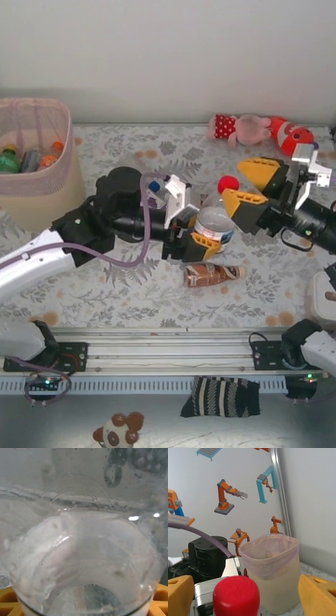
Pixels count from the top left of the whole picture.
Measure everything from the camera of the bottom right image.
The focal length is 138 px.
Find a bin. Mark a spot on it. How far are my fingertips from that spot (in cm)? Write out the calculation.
Where the fingertips would meet: pixel (246, 582), depth ≈ 9.4 cm
Bin: pixel (271, 570), depth ≈ 54.3 cm
Forward = object depth - fingertip depth = 54.3 - 9.4 = 44.9 cm
Right of the fingertips ≈ 10.2 cm
Down from the fingertips ≈ 11.9 cm
Distance = √(forward² + right² + down²) = √(44.9² + 10.2² + 11.9²) = 47.6 cm
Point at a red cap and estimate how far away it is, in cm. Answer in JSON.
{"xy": [236, 595], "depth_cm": 8.7}
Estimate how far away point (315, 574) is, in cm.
81.5
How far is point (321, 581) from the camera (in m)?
0.080
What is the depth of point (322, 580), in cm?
8.2
